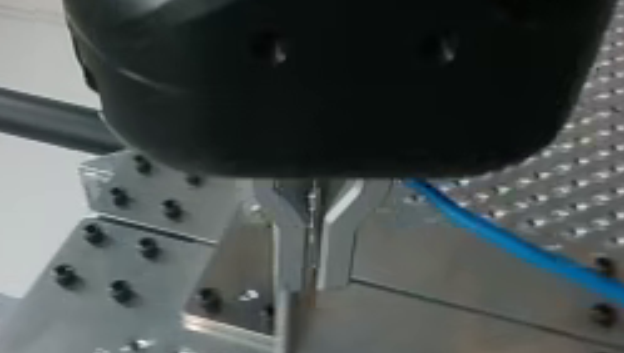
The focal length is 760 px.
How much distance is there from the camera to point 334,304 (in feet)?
1.16

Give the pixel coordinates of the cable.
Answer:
[592, 284]

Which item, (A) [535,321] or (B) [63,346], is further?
(A) [535,321]

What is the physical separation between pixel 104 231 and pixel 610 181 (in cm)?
27.5

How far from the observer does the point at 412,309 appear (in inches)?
13.97

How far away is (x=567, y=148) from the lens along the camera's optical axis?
1.500ft

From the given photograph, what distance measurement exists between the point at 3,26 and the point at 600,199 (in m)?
1.68

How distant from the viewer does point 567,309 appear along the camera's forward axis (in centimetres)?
36.0

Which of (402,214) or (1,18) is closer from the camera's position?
(402,214)

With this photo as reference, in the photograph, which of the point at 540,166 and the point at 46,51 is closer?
the point at 540,166

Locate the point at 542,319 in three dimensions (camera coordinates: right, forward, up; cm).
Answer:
(10.5, 35.5, -6.6)

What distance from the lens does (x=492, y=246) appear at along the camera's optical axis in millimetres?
391

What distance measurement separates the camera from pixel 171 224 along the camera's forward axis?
0.39m

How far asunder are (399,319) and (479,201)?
9.6cm

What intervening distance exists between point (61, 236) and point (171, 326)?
1.05m

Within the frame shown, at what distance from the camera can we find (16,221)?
1.34 meters

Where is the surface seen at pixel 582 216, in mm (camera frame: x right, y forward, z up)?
(141, 411, -21)

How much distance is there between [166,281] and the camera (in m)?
0.36
